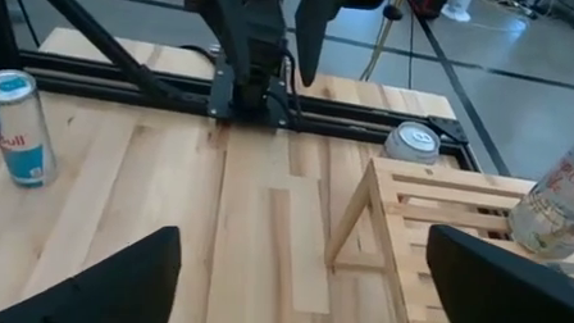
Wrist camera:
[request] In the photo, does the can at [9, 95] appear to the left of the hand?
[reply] yep
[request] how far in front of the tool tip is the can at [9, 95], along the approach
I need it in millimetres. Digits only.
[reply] 318
